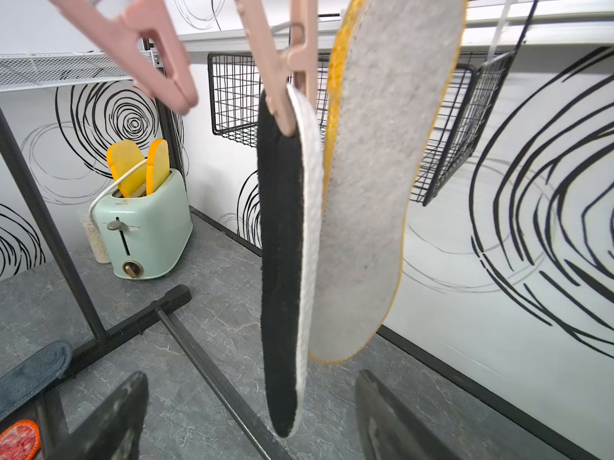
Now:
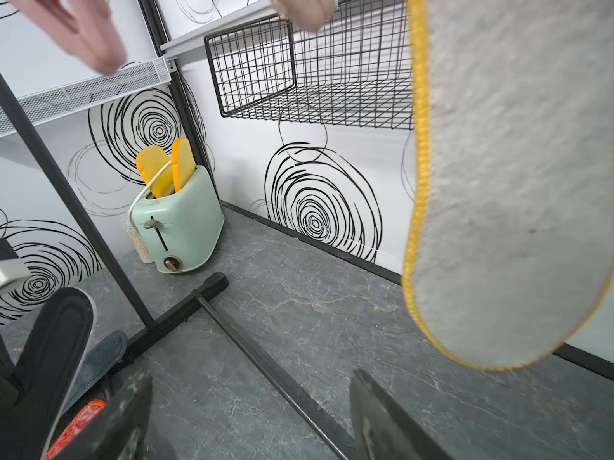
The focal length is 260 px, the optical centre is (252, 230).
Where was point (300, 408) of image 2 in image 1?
[255, 440]
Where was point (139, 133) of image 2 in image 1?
[112, 122]
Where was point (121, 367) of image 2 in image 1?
[59, 383]
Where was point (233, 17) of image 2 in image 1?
[232, 34]
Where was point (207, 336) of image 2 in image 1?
[163, 353]
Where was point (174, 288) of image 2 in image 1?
[130, 295]
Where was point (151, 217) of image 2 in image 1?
[117, 217]
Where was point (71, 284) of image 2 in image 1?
[5, 274]
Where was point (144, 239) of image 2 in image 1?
[104, 239]
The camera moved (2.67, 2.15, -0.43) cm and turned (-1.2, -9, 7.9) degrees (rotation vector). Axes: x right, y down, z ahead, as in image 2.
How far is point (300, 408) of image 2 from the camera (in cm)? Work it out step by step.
Same point in image 1: (255, 440)
Lens distortion: small, but non-square pixels can throw off triangulation
Depth by eye ≈ 31.1 cm
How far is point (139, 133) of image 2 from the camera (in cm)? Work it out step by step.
Same point in image 1: (112, 122)
Lens distortion: small, but non-square pixels can throw off triangulation
Depth by eye ≈ 73.6 cm
